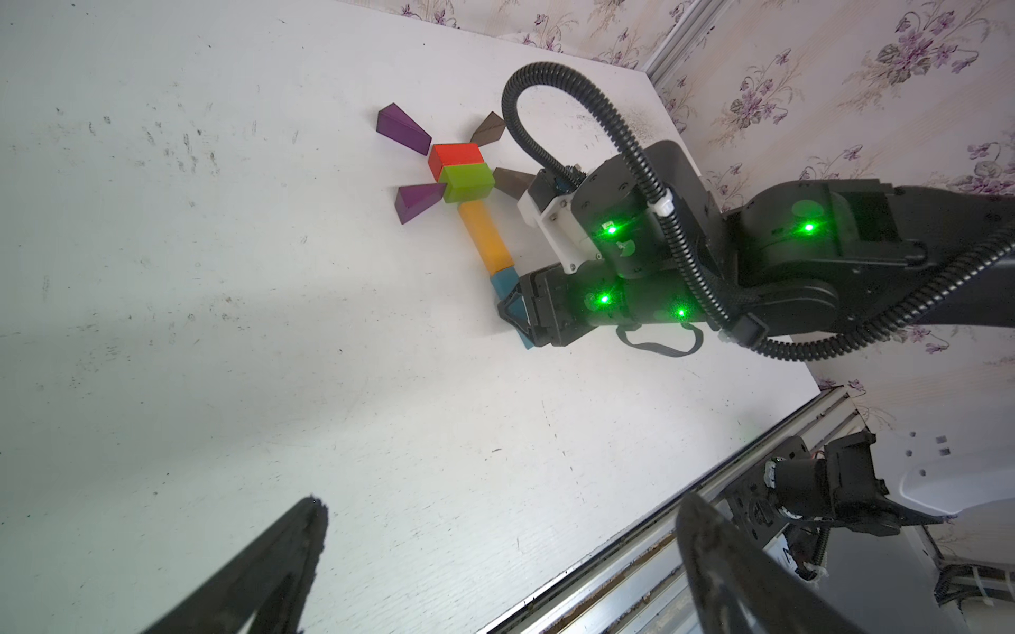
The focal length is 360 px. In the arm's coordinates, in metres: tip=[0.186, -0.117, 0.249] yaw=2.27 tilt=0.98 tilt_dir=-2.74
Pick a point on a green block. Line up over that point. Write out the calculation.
Green block: at (466, 184)
Going straight down, the gripper lands at: (386, 502)
Offset right in the picture ≈ 0.045 m
Offset up in the picture ≈ 0.313 m
Picture right, in the arm's axes = (cos(yaw), sin(yaw)) = (cos(2.27), sin(2.27)) = (-0.644, 0.765)
Picture up, in the arm's axes = (-sin(yaw), cos(yaw)) = (-0.765, -0.644)
Move = offset right · picture right + offset up · picture up = 0.045 · (-0.644, 0.765) + 0.313 · (-0.765, -0.644) = (-0.268, -0.167) m
Goal = tip + move = (0.186, -0.117) + (-0.268, -0.167) = (-0.082, -0.284) m
Length of the move = √((-0.268)² + (-0.167)²) = 0.316 m
Lined up before the move (within 0.02 m)? 0.316 ≥ 0.02, so no
